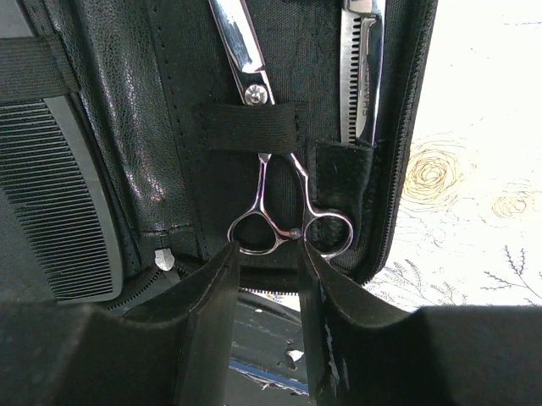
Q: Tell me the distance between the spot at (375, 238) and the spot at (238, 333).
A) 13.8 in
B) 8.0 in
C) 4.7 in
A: C) 4.7 in
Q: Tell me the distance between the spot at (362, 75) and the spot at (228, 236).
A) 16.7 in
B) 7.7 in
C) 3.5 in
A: C) 3.5 in
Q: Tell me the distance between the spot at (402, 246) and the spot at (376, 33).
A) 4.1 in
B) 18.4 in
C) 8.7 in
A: A) 4.1 in
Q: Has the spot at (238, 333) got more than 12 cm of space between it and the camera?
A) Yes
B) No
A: A) Yes
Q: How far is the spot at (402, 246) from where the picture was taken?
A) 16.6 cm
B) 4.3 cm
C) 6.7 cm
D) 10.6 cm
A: A) 16.6 cm
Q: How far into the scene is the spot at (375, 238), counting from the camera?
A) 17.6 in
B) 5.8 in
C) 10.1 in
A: B) 5.8 in
